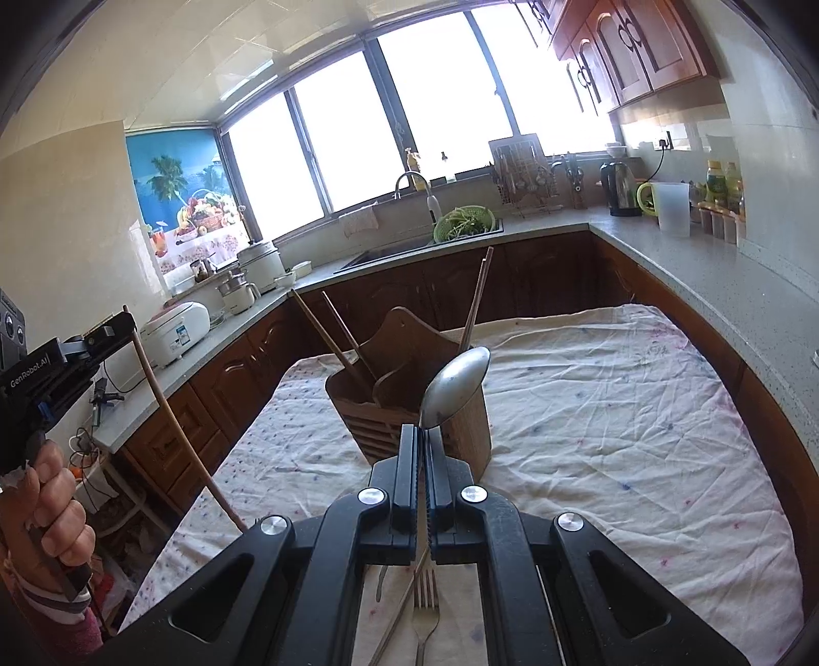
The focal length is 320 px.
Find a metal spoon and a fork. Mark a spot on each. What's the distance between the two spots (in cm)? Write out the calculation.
Metal spoon: at (450, 389), depth: about 12.0 cm
Fork: at (425, 614), depth: about 20.2 cm
Gap in the image plane: about 21.2 cm
Depth gap = 20.2 - 12.0 = 8.2 cm
Total distance = sqrt(gap in the image plane^2 + depth gap^2) = sqrt(21.2^2 + 8.2^2) = 22.7 cm
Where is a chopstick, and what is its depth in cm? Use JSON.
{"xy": [473, 313], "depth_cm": 26.5}
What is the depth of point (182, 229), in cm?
149.7
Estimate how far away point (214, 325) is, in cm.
141.5
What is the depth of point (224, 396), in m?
1.083
